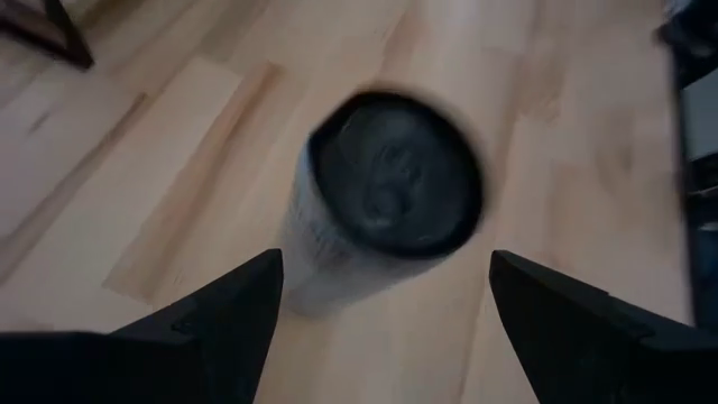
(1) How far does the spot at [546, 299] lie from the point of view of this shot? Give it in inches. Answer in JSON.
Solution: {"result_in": 3.3}
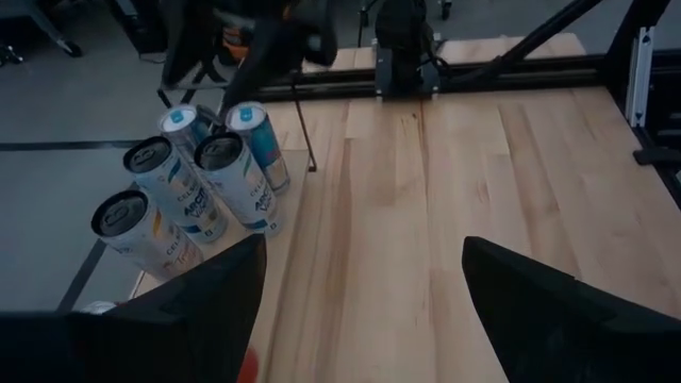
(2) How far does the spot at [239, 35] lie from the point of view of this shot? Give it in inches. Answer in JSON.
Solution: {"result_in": 12.6}
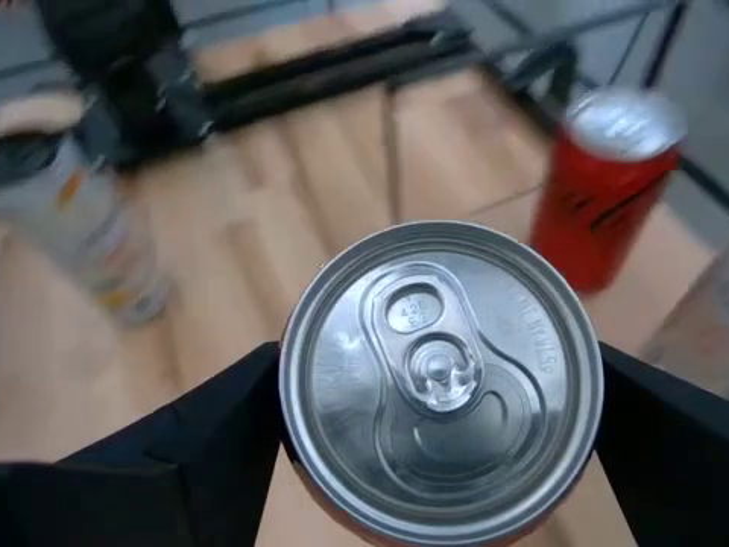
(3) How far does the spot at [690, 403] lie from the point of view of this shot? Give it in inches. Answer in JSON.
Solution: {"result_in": 2.8}
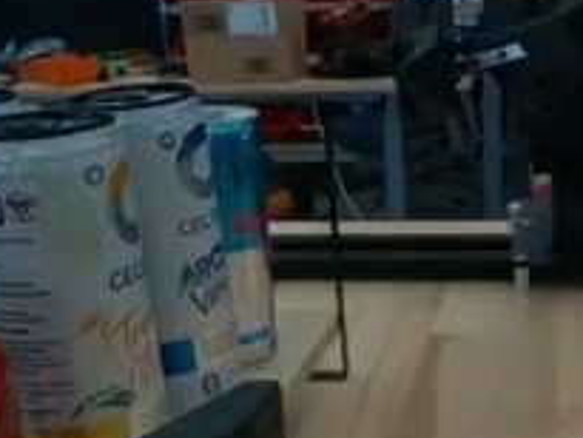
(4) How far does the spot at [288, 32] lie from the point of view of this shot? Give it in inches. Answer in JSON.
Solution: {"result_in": 127.4}
